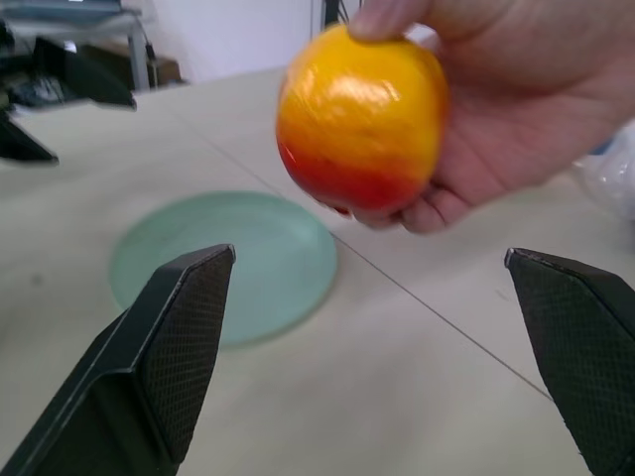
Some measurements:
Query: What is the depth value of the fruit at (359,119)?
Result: about 12.6 centimetres
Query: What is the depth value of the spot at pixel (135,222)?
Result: about 40.1 centimetres
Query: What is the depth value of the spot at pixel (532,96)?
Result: about 15.7 centimetres
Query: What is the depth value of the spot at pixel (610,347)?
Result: about 6.6 centimetres
